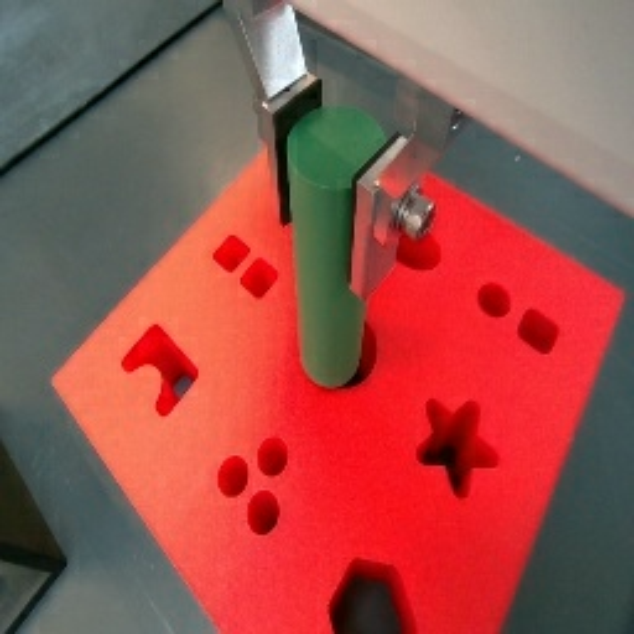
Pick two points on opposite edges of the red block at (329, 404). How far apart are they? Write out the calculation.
Actual size ~ 24.5 cm
Edge pixels: (104, 319), (553, 489)
Apparent size = sqrt((553 - 104)**2 + (489 - 319)**2) = 480 px
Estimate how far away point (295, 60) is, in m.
0.128
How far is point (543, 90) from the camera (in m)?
0.063
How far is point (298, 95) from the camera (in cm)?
12.9
